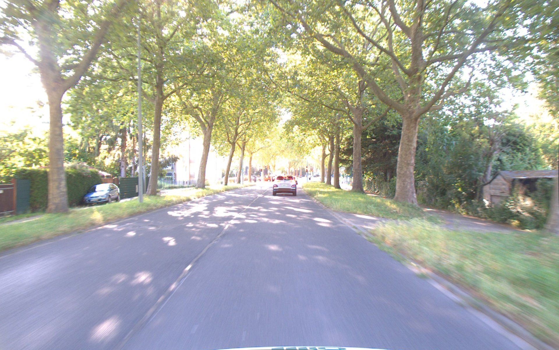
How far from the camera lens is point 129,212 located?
60.5 ft

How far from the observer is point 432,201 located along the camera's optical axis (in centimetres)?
3508

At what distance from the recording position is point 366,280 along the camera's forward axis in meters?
7.21

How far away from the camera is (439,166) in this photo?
106ft

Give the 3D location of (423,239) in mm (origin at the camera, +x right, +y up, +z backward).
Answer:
(2772, -1264, -9327)

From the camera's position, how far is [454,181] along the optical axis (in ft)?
90.5

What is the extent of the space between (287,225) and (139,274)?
809cm

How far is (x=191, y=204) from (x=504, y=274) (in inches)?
835

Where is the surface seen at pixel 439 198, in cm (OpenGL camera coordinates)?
(1088, -173, -3295)

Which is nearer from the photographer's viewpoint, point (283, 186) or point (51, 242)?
point (51, 242)

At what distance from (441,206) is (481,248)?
23662mm

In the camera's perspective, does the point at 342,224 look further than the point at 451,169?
No

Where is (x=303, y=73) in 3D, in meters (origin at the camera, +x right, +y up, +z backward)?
(1.37, 6.52, -32.57)

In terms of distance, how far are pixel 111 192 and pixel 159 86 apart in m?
9.96

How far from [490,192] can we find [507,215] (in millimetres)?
3684

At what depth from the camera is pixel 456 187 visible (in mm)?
27843

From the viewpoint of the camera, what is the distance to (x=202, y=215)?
63.0 ft

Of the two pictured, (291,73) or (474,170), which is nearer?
(474,170)

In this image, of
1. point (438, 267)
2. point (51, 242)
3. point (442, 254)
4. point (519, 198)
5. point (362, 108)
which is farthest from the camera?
point (362, 108)

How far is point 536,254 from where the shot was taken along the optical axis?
8.53m

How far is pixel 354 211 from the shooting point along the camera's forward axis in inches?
787

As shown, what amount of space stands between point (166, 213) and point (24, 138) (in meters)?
13.5

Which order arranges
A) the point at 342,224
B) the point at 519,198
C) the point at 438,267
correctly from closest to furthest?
1. the point at 438,267
2. the point at 342,224
3. the point at 519,198
